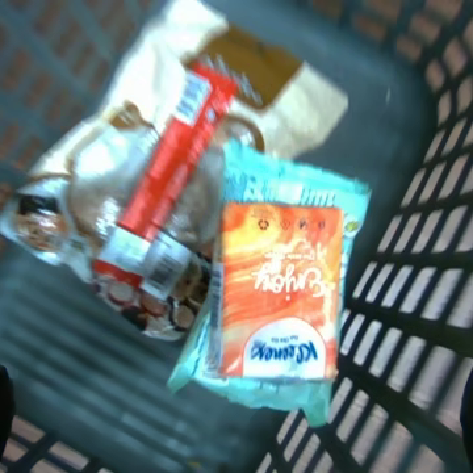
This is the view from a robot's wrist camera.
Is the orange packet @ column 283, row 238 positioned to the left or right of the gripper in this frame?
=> right
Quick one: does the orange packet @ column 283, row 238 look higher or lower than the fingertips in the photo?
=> higher
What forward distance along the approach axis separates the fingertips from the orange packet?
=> 3.8 in
